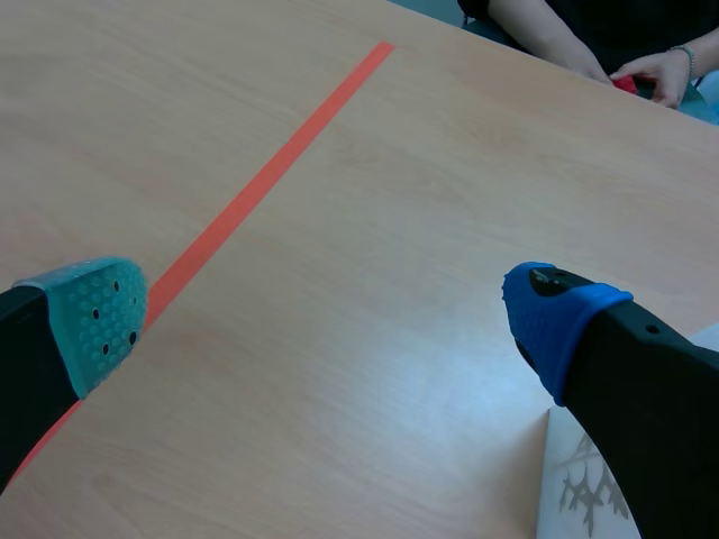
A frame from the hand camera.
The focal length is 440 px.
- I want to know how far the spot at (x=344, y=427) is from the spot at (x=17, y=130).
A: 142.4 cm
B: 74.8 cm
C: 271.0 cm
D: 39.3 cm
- D
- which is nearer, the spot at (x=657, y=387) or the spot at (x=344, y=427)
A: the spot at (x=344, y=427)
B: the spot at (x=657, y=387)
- B
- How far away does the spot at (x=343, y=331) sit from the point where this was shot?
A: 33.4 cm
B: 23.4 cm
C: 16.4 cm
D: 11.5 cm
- A
